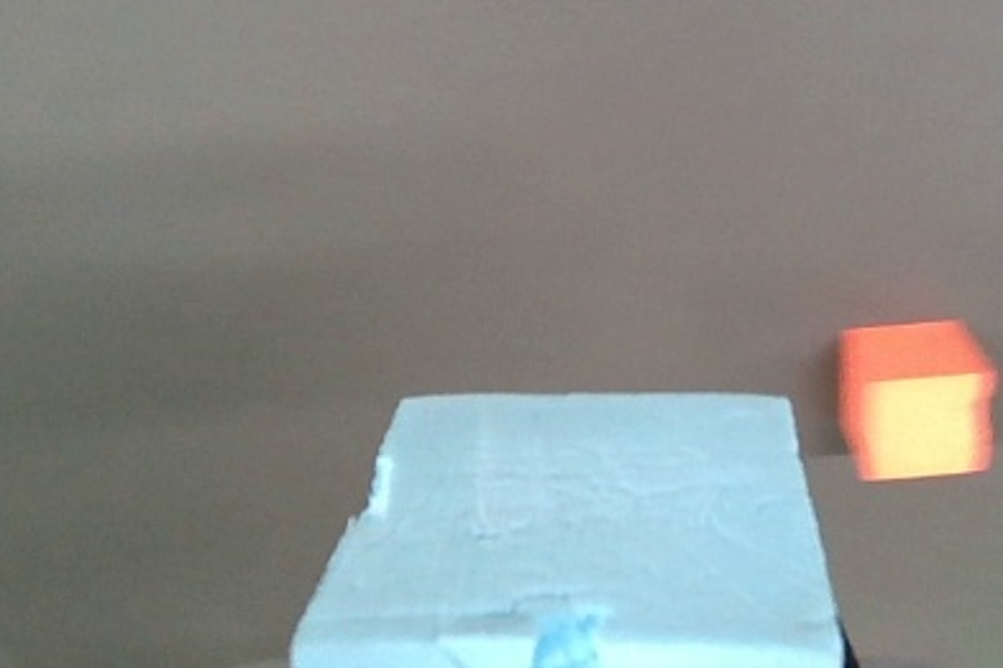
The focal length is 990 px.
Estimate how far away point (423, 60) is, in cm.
50.2
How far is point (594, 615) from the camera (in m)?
0.115
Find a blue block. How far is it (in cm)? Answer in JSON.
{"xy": [579, 548], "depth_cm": 12.6}
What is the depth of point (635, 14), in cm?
49.5
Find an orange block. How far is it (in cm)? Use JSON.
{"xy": [917, 400], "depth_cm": 52.3}
